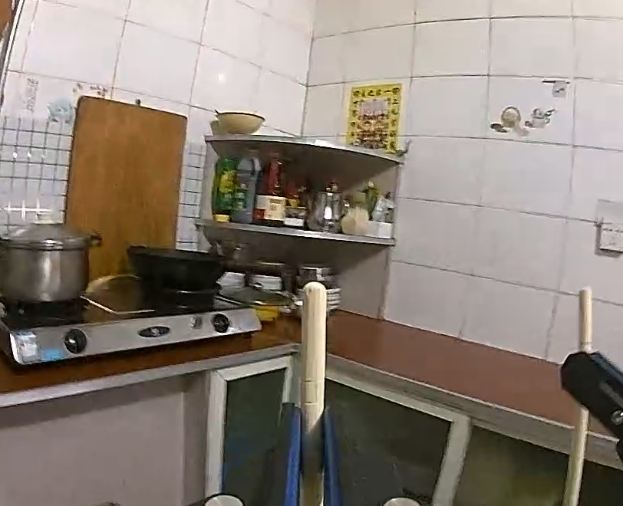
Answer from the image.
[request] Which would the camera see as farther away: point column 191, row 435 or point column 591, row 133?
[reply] point column 591, row 133
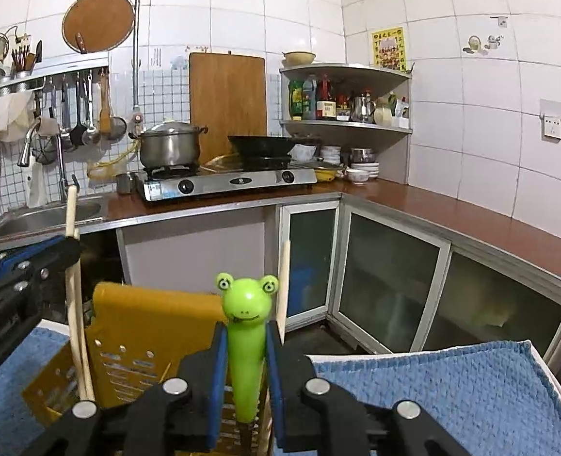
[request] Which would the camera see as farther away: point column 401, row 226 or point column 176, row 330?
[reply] point column 401, row 226
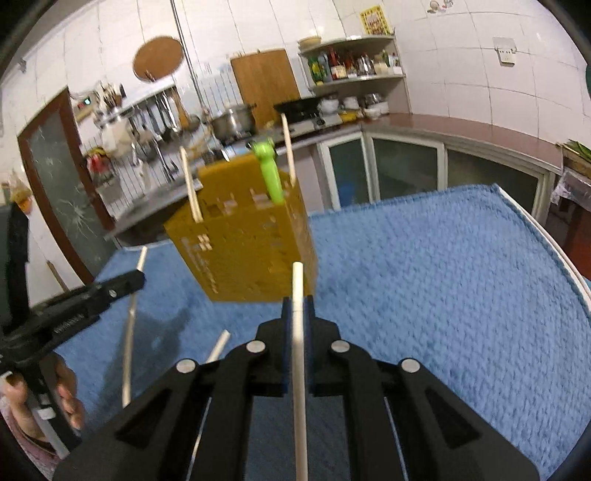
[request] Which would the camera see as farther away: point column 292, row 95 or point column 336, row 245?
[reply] point column 292, row 95
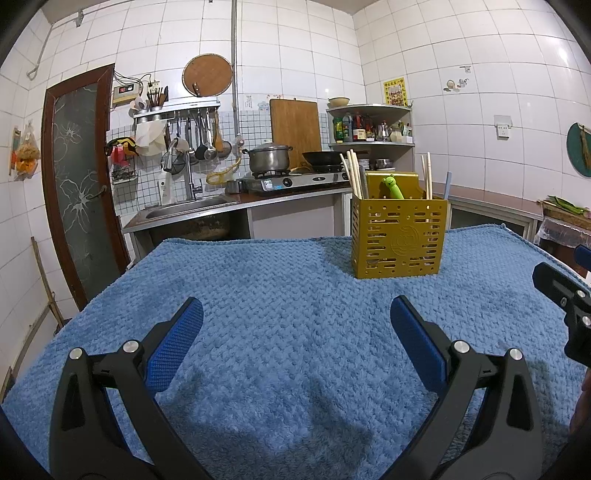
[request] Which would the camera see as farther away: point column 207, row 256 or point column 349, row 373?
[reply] point column 207, row 256
